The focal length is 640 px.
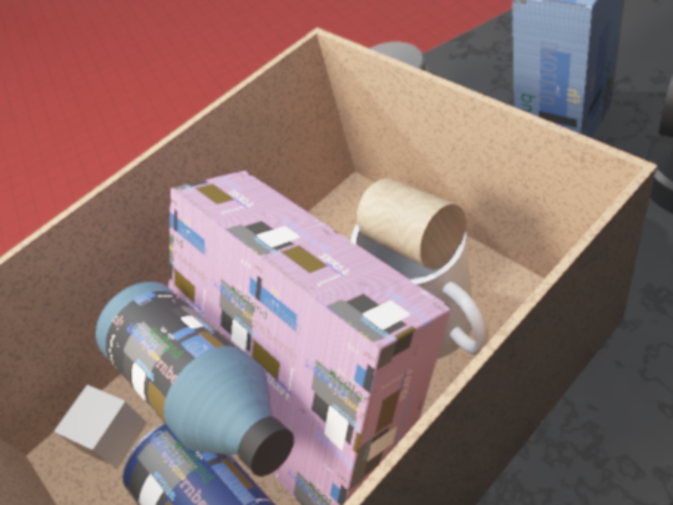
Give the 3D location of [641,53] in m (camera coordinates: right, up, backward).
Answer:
(0.333, 0.217, -0.681)

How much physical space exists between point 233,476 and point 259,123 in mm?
278

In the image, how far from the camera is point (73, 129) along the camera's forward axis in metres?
2.026

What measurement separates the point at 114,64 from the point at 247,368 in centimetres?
210.0

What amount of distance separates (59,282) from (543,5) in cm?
43.1

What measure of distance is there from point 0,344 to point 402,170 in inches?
13.91

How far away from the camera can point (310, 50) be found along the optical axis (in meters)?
0.538

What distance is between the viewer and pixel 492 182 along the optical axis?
493 millimetres

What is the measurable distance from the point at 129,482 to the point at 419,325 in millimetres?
238

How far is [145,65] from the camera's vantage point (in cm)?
217.2

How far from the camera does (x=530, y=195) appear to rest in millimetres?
468

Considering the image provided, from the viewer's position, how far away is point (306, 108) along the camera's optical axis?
1.863 feet

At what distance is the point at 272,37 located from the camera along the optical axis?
211.2 centimetres

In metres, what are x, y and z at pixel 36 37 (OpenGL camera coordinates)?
(-1.163, 0.833, -2.473)

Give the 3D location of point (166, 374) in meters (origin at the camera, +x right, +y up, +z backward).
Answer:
(-0.101, -0.072, -0.387)

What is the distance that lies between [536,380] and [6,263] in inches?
14.15

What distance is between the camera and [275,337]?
401mm

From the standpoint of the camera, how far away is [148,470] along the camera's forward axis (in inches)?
17.16
